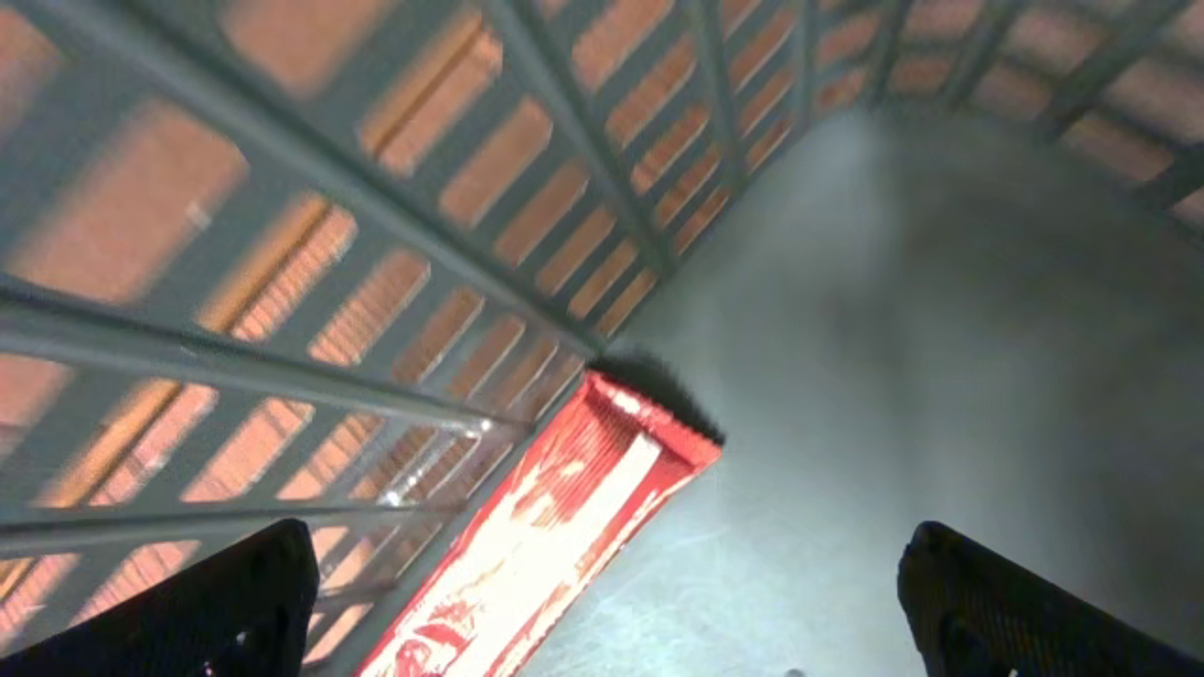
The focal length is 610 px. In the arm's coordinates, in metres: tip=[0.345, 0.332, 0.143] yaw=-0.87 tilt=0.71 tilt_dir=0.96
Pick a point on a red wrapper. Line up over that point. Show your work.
Red wrapper: pixel (616, 454)
Where the gripper would land: (678, 514)
Gap right in the picture ≈ -0.019 m
Gap up in the picture ≈ 0.020 m
Picture right, in the arm's axes = (cos(yaw), sin(yaw)) = (cos(-0.87), sin(-0.87)) = (0.645, -0.764)
Picture up, in the arm's axes = (-sin(yaw), cos(yaw)) = (0.764, 0.645)
Move = gap right × picture right + gap up × picture up = -0.019 × (0.645, -0.764) + 0.020 × (0.764, 0.645) = (0.003, 0.027) m
New position = tip + move = (0.345, 0.332) + (0.003, 0.027) = (0.348, 0.359) m
Distance to move = √(0.003² + 0.027²) = 0.027 m
Already lined up (within 0.02 m)? 0.027 ≥ 0.02, so no
